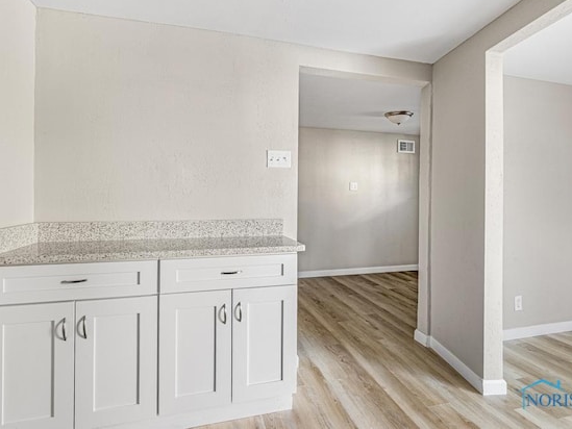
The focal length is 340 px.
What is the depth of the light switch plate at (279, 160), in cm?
232.0
